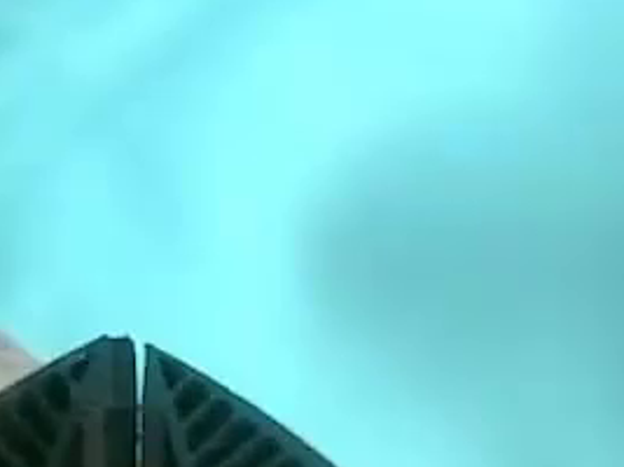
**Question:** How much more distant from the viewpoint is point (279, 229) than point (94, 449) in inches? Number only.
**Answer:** 3.5

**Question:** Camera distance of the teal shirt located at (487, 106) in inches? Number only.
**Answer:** 7.9

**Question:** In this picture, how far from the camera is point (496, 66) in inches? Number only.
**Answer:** 7.8

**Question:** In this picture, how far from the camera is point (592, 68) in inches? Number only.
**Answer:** 7.9

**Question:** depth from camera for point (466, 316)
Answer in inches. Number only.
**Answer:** 8.6

